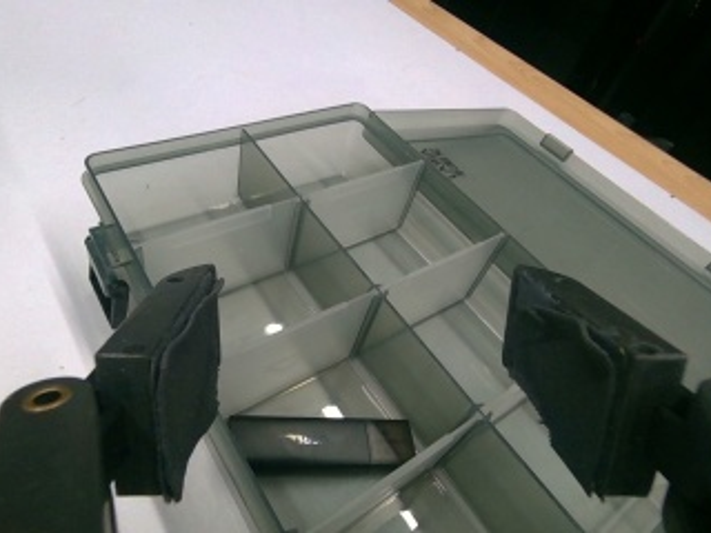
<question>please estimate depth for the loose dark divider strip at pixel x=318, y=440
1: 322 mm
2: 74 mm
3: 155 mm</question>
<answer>3</answer>
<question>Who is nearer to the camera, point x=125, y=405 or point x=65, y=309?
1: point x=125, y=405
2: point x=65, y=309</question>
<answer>1</answer>
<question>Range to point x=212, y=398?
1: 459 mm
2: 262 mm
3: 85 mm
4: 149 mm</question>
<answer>3</answer>
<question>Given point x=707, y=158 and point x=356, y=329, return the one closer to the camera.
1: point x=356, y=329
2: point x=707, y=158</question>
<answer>1</answer>
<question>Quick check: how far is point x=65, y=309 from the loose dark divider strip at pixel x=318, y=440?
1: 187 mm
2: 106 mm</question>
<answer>2</answer>
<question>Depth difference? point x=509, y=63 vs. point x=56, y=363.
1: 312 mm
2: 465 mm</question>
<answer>1</answer>
